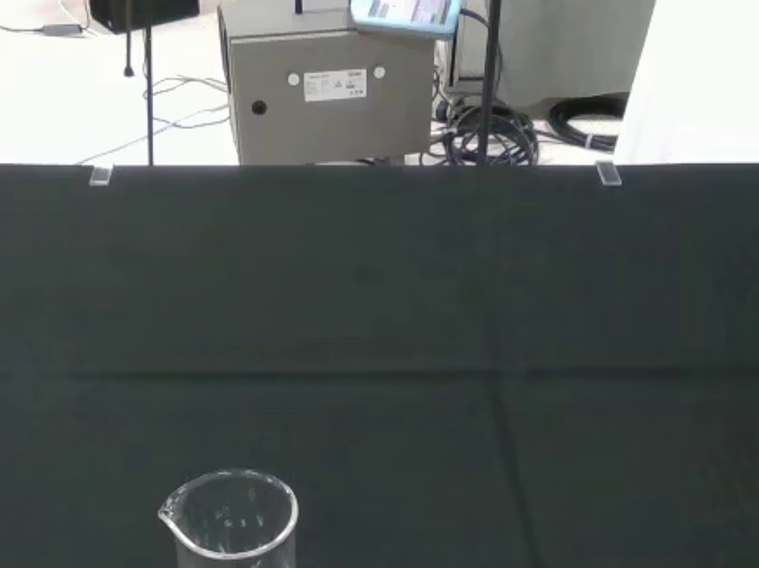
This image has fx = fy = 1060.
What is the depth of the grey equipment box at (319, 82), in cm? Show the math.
Physical size: about 39.2 cm
Opposite edges: (228, 82), (431, 82)
Size in the image = 431 - 228 = 203 px
Distance = focal length * physical size / size in the image = 1060 * 39.2 / 203 = 204.7 cm
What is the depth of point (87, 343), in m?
0.828
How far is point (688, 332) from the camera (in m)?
0.854
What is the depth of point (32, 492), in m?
0.702
